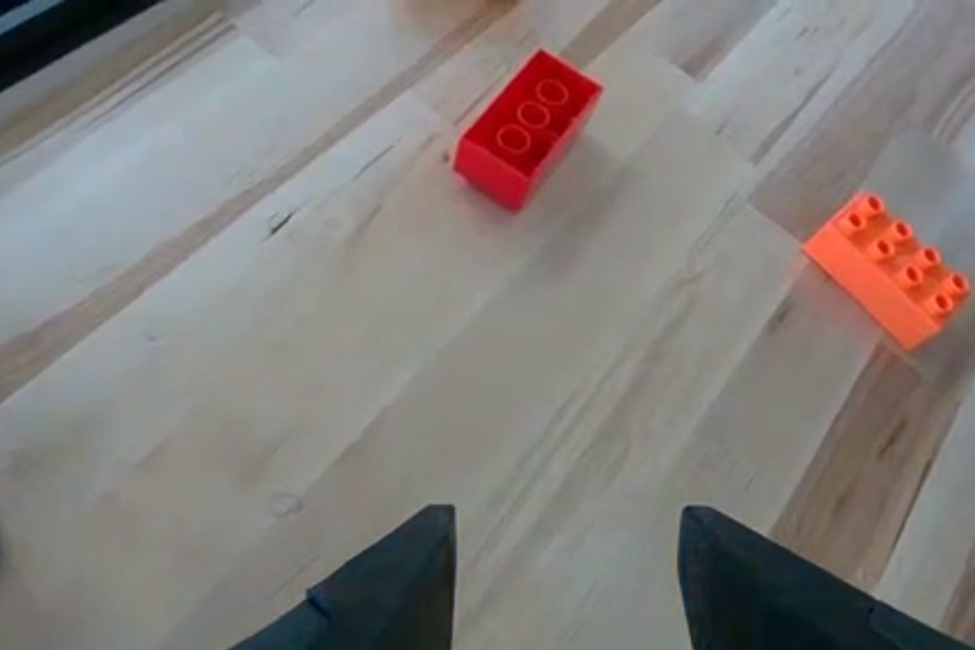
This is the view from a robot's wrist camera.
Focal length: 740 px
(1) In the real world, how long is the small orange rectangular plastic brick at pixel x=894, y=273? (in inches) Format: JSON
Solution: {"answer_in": 2.5}
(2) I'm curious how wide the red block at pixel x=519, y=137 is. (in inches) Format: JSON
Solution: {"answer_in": 1.4}
